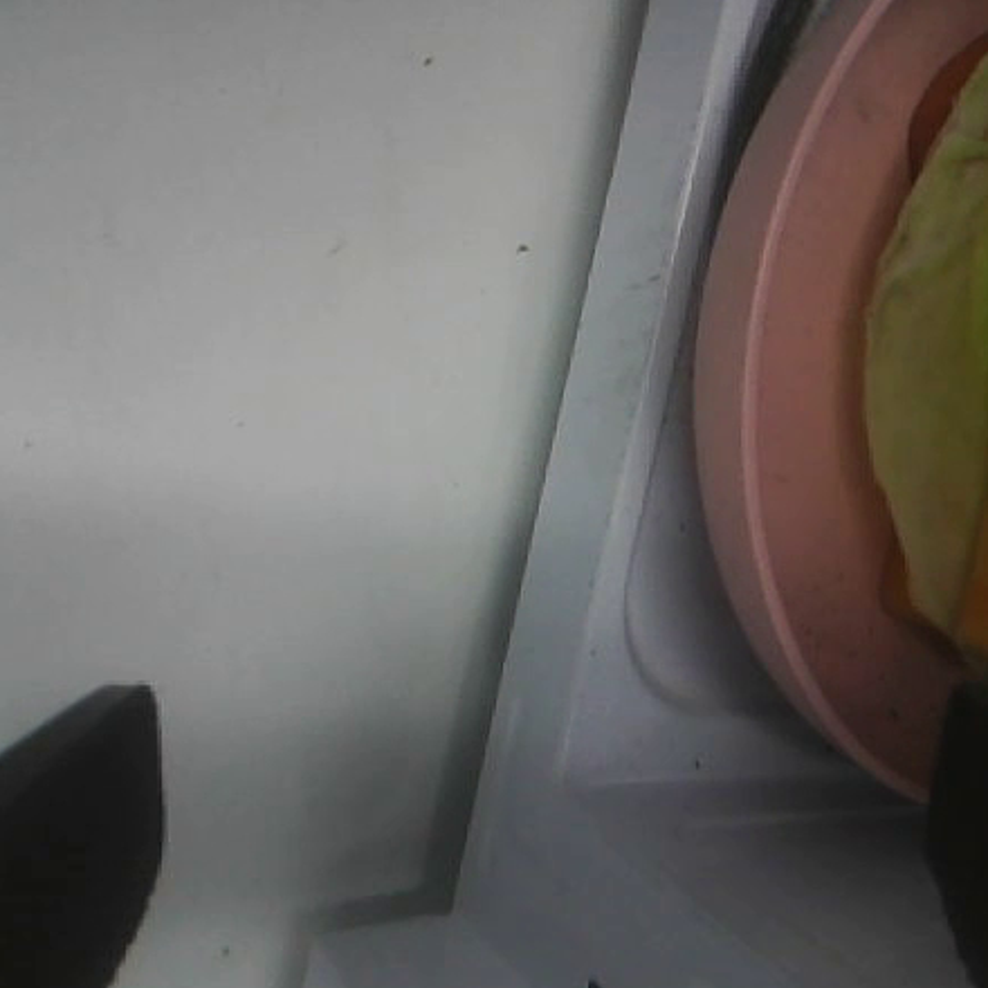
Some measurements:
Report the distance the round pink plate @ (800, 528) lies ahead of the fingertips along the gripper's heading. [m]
0.132 m
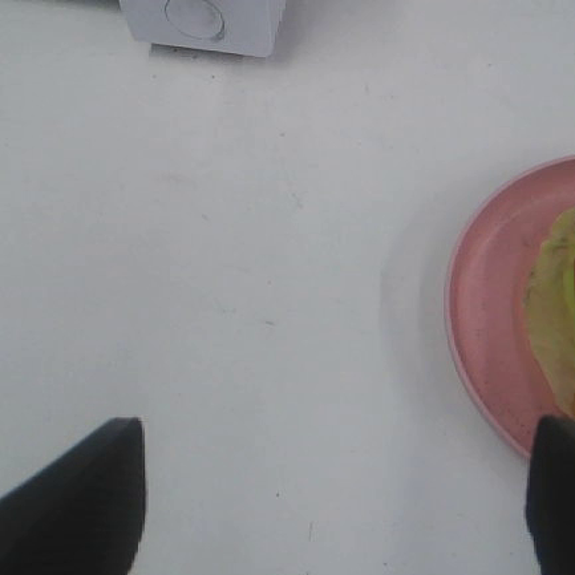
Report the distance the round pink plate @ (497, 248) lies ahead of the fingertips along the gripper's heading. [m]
0.284 m
